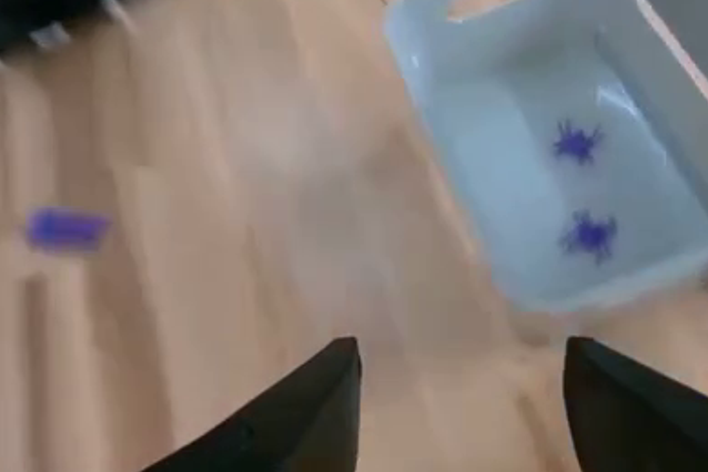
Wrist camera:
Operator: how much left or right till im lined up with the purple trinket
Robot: 0.242 m to the left
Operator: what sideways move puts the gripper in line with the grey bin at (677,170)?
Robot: 0.133 m to the right
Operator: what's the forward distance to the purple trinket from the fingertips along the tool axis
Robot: 0.272 m
